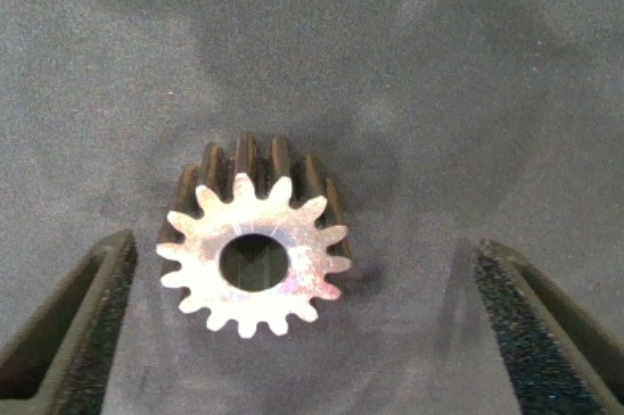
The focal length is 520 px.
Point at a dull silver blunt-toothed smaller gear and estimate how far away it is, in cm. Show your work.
Location: (236, 204)
Edges: (157, 246), (344, 226)
Size in the image = √((344 - 157)² + (246 - 226)²) = 188 px
Actual size ≈ 3.8 cm
Depth = focal length × actual size / size in the image = 520 × 3.8 / 188 = 10.5 cm
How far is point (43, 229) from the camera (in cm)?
13.3
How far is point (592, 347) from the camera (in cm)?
9.1
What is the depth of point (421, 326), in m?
0.15
